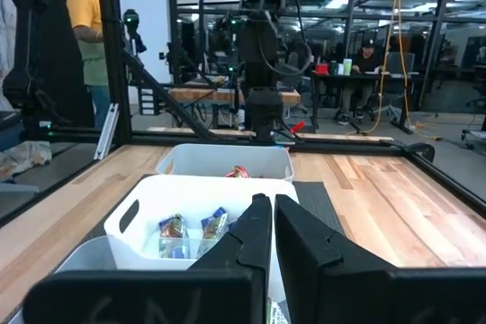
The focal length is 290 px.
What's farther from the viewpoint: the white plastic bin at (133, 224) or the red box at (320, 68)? Probably the red box.
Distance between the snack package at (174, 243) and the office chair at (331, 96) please approx 4237 millimeters
